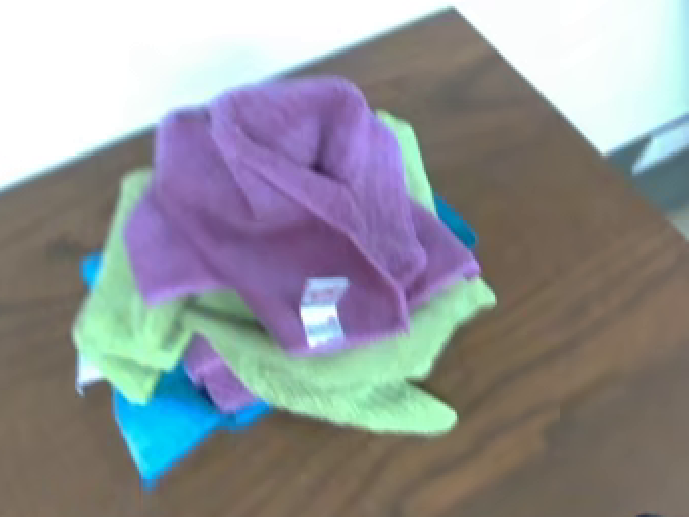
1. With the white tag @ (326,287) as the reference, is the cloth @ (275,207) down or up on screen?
up
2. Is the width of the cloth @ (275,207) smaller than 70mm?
no
